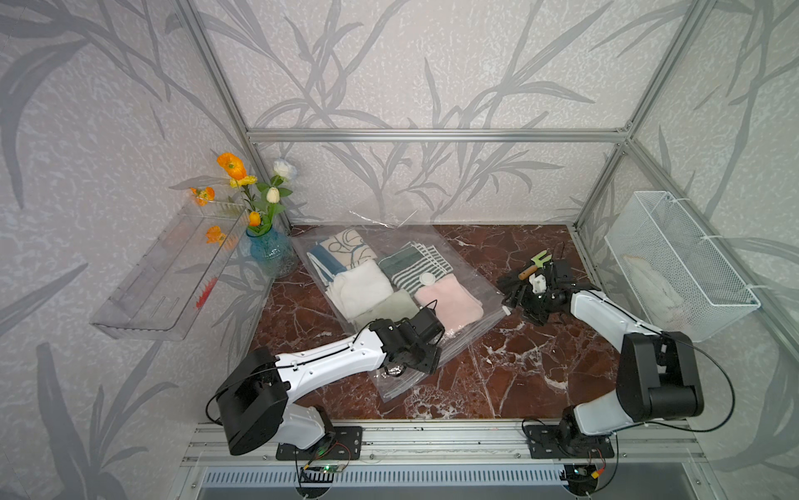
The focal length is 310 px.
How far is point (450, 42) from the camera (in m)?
0.795
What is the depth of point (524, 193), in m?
1.180
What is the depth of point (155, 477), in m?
0.663
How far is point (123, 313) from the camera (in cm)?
58.8
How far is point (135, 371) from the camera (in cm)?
61.3
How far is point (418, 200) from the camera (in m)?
1.191
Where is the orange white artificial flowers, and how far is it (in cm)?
(269, 195), 90.2 cm
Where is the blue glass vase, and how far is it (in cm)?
(272, 254), 99.1 cm
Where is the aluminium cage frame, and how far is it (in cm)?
(621, 133), 95.2 cm
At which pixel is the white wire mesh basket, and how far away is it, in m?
(704, 295), 0.596 m
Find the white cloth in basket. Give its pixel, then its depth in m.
(665, 305), 0.746 m
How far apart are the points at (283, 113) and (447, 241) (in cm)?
68.4
